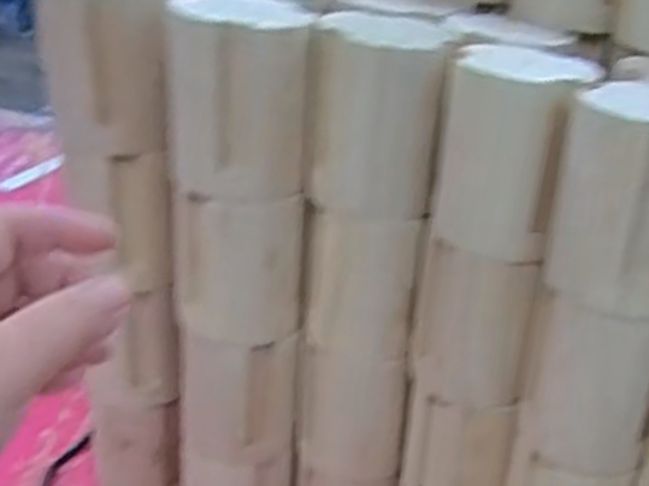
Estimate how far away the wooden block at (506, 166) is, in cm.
47.8
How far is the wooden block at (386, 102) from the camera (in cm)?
50.8
